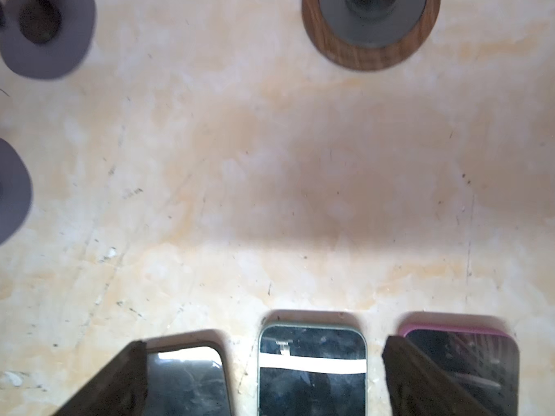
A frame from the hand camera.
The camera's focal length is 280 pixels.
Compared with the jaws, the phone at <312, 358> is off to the right.
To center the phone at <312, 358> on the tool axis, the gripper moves 3.2 cm to the right and 8.0 cm down.
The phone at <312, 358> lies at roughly 18.3 cm from the camera.
